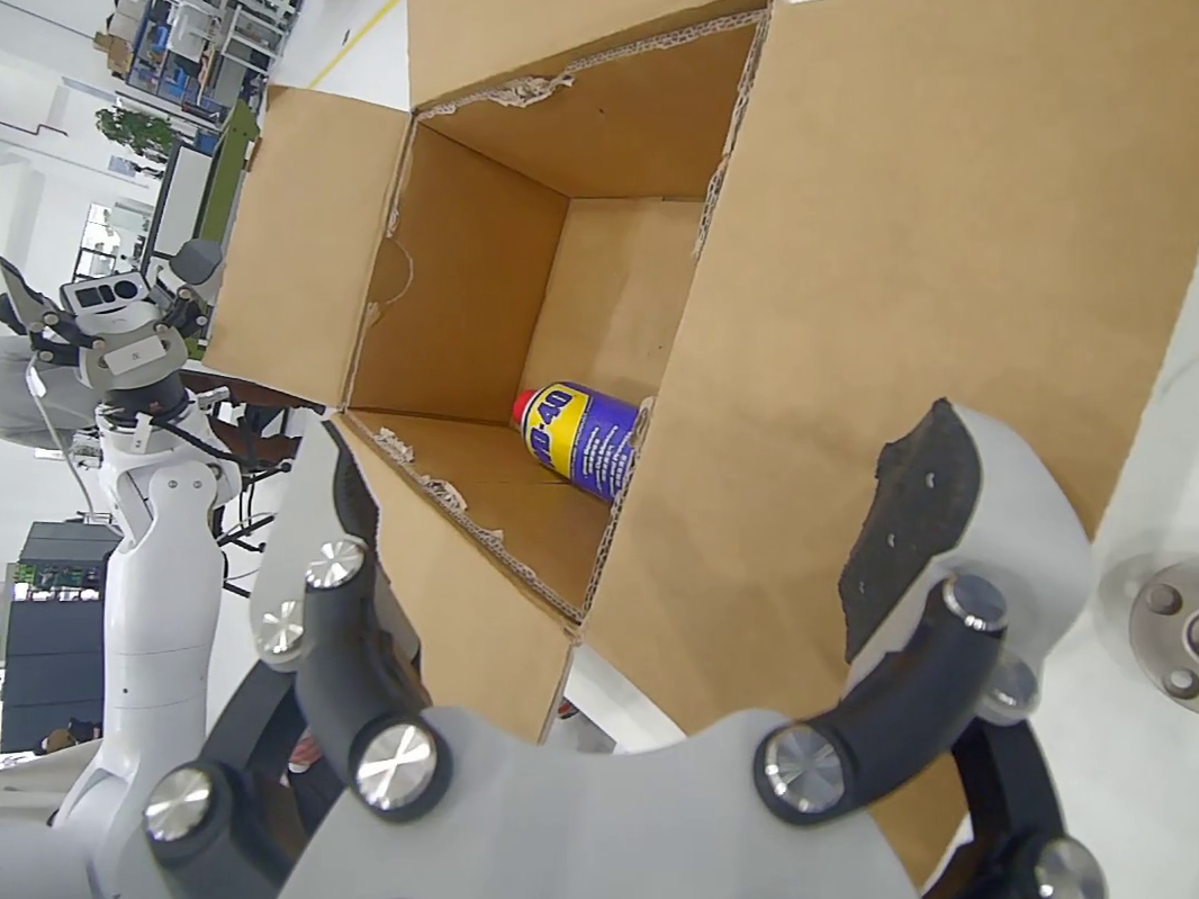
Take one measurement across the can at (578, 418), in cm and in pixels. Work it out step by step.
Actual span ≈ 6.1 cm
Edge pixels: (559, 473), (589, 389)
Apparent span = √((589 − 559)² + (473 − 389)²) = 89 px
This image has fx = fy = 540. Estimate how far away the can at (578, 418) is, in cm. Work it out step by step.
Depth = focal length × actual span ÷ apparent span = 540 × 6.1 ÷ 89 = 37.0 cm
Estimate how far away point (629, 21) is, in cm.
21.2
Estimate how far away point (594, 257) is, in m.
0.47
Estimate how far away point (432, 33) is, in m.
0.34
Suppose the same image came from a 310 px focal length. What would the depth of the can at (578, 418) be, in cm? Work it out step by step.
Depth = focal length × actual span ÷ apparent span = 310 × 6.1 ÷ 89 = 21.2 cm
